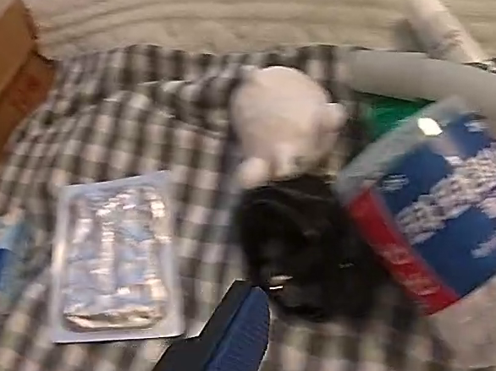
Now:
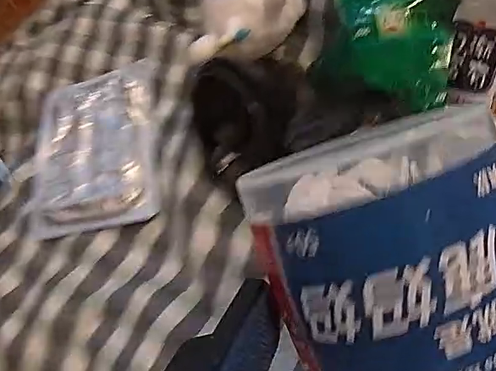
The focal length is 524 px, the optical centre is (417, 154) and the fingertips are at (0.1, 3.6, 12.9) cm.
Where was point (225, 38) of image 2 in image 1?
[278, 166]
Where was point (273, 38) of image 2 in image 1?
[317, 160]
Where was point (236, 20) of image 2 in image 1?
[287, 147]
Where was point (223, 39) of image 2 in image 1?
[275, 166]
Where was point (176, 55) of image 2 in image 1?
[204, 160]
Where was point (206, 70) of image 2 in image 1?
[256, 196]
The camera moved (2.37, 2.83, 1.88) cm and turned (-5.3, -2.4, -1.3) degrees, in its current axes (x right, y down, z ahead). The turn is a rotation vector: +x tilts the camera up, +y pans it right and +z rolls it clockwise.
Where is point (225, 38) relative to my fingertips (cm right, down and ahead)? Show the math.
In image 1: (278, 166)
Lens distortion: too large to triangulate
Estimated depth ≈ 20.3 cm
Right of the camera ≈ -8.0 cm
Down from the camera ≈ -4.8 cm
Offset = (right, down, depth) − fingertips = (-8.0, -4.8, 20.3) − (0.1, 3.6, 12.9) = (-8.1, -8.4, 7.4) cm
Between the fingers? no
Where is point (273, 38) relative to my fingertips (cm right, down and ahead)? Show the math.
In image 1: (317, 160)
Lens distortion: too large to triangulate
Estimated depth ≈ 20.5 cm
Right of the camera ≈ -5.9 cm
Down from the camera ≈ -4.8 cm
Offset = (right, down, depth) − fingertips = (-5.9, -4.8, 20.5) − (0.1, 3.6, 12.9) = (-6.0, -8.4, 7.6) cm
Between the fingers? no
